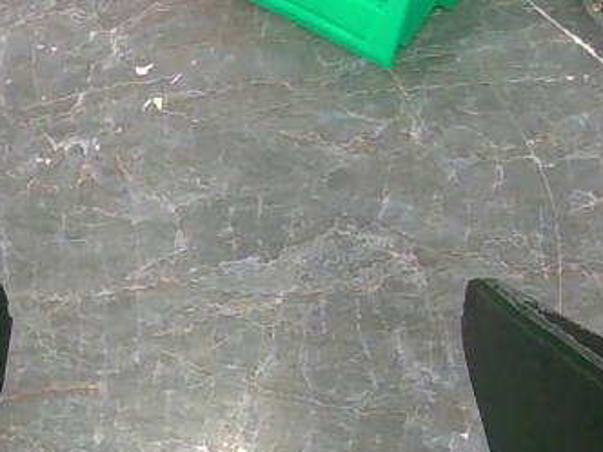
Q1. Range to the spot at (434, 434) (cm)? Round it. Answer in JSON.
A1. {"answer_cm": 35}

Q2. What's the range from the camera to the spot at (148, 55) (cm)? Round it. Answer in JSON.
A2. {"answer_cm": 45}

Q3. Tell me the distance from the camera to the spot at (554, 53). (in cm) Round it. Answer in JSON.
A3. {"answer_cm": 39}

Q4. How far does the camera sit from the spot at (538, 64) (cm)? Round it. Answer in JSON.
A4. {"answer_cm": 39}

